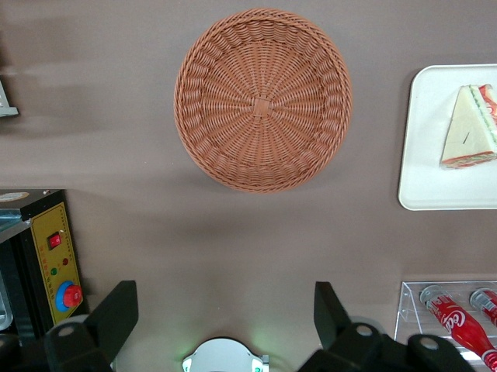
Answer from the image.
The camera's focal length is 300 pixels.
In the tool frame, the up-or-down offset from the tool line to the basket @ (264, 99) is 14.8 centimetres up.
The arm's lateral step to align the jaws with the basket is 3.9 centimetres to the right.
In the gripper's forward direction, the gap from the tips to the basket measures 39.5 centimetres.
